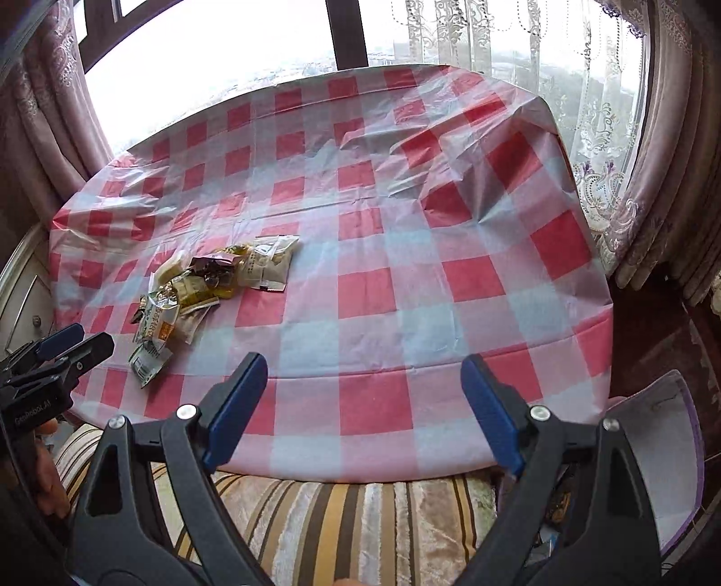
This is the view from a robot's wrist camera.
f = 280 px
Operator: Depth comparison between pixel (179, 373) and pixel (464, 496): which is farther?
Robot: Pixel (179, 373) sits farther back.
Operator: Tell me the distance between the camera and pixel (252, 344). No need to be exact.
Robot: That's 0.25 m.
Operator: Camera-to-pixel (315, 61) range? No need to be exact.
Robot: The camera is 0.57 m from pixel (315, 61).
Operator: Depth to pixel (380, 320), please. No need to be exact.
Robot: About 0.25 m from the camera.
Operator: Which is the closer of the two, pixel (542, 252) or pixel (471, 61)?
Robot: It's pixel (542, 252).
Operator: How far is pixel (542, 252) to pixel (380, 320)? No need to be exact.
Robot: Best guess: 0.19 m.
